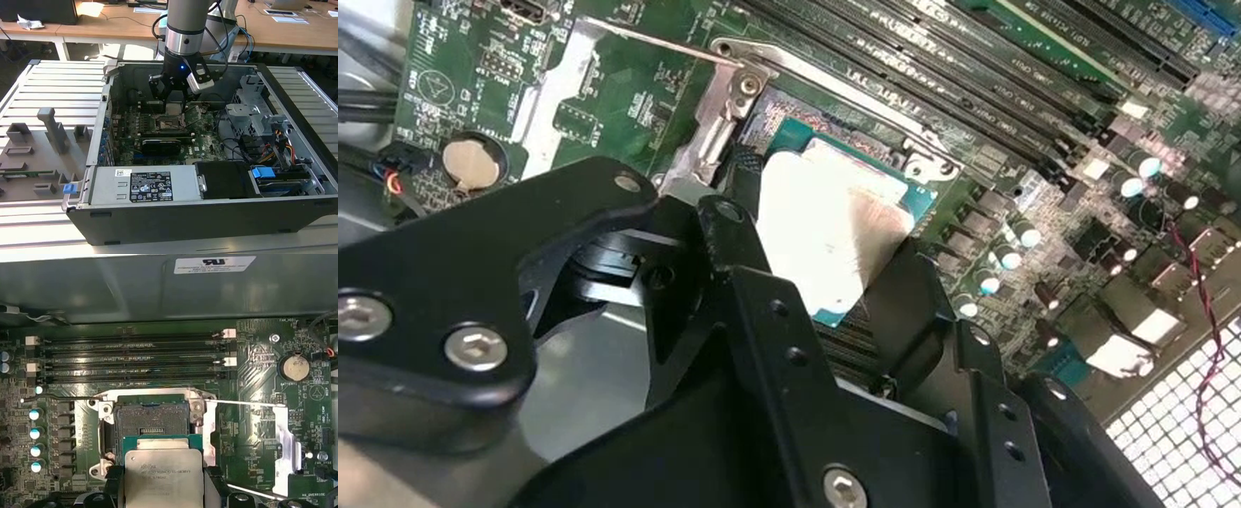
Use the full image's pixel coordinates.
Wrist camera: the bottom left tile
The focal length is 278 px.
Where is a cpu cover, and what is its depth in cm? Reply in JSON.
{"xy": [284, 451], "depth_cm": 17.2}
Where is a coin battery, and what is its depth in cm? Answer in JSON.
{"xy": [294, 367], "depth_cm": 21.2}
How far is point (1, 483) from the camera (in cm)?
21.7
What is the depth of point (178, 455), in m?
0.154
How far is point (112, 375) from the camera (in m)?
0.220
